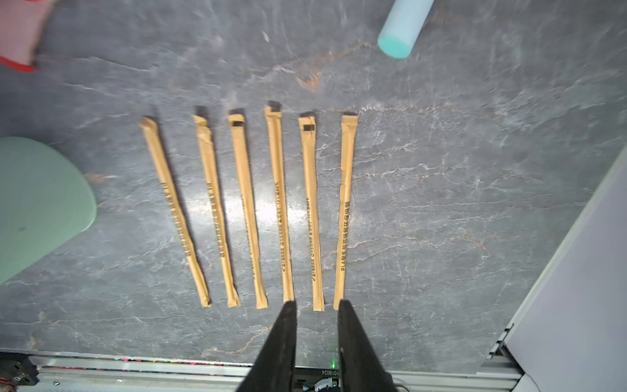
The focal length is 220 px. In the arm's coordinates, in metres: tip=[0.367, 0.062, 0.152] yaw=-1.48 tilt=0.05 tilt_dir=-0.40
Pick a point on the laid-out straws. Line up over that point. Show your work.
Laid-out straws: pixel (281, 204)
Spot straight below the gripper: (313, 183)
Offset right in the picture ≈ -0.033 m
Offset up in the picture ≈ -0.023 m
Picture right, in the arm's axes = (cos(yaw), sin(yaw)) = (cos(-1.48), sin(-1.48)) = (0.091, -0.996)
Picture up, in the arm's axes = (-sin(yaw), cos(yaw)) = (0.996, 0.091)
Move = offset right × picture right + offset up × picture up = -0.033 × (0.091, -0.996) + (-0.023) × (0.996, 0.091) = (-0.026, 0.031) m
Goal = tip + move = (0.367, 0.062) + (-0.026, 0.031) = (0.341, 0.093) m
Length of the move = √((-0.026)² + 0.031²) = 0.040 m
Lined up already (within 0.02 m)? 0.040 ≥ 0.02, so no
